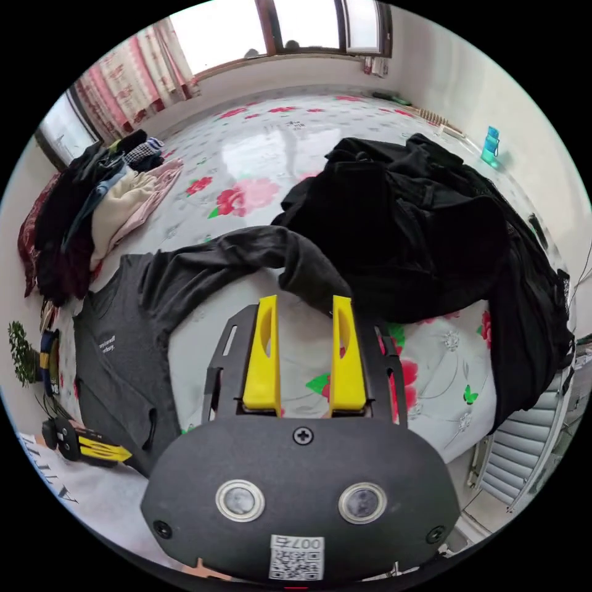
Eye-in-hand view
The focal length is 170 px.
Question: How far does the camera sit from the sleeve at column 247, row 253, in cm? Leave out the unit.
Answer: 29.2

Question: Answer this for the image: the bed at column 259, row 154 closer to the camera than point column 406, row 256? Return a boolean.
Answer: False

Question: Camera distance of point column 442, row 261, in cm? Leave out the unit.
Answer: 25.3

